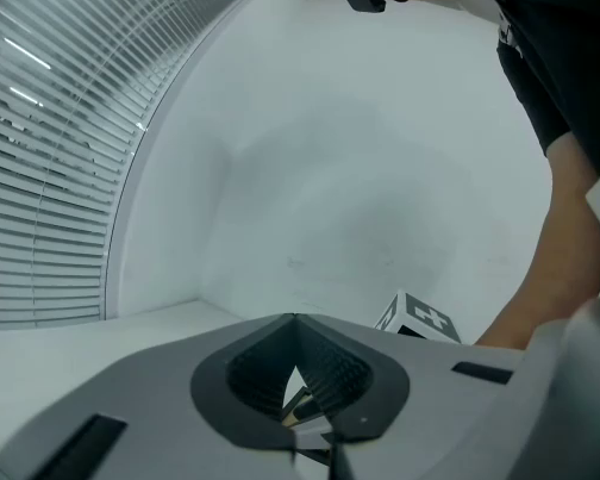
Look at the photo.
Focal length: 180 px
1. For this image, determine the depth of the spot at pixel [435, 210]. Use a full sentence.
The photo places the spot at pixel [435, 210] at a depth of 427 mm.
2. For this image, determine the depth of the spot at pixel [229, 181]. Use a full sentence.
The photo places the spot at pixel [229, 181] at a depth of 596 mm.
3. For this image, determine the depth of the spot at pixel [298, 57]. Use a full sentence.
The photo places the spot at pixel [298, 57] at a depth of 560 mm.
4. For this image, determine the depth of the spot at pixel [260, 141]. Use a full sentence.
The photo places the spot at pixel [260, 141] at a depth of 571 mm.
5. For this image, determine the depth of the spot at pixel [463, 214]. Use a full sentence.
The photo places the spot at pixel [463, 214] at a depth of 406 mm.
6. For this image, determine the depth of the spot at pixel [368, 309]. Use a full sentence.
The photo places the spot at pixel [368, 309] at a depth of 459 mm.
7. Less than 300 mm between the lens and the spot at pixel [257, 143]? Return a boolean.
False
